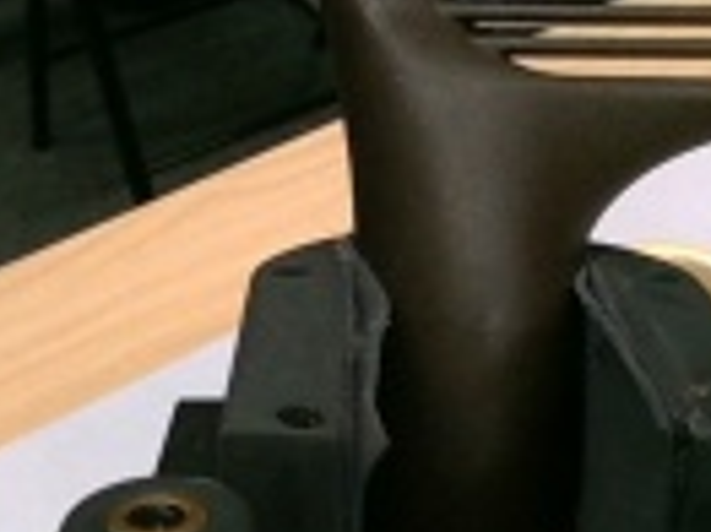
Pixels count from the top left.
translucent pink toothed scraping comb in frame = false
